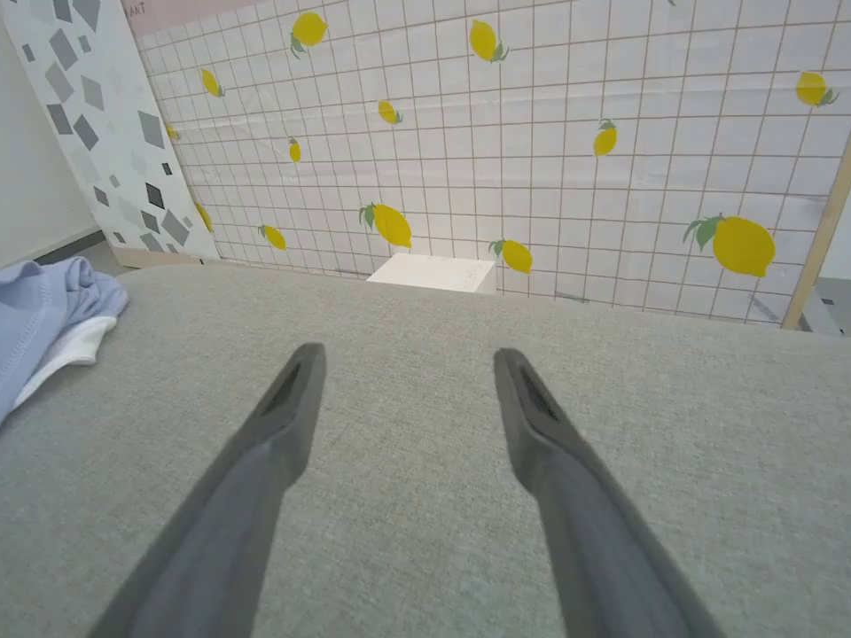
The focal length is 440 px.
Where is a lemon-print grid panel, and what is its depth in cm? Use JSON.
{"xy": [535, 134], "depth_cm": 68.6}
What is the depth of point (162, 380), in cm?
26.4
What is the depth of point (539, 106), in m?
0.663
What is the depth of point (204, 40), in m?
0.869
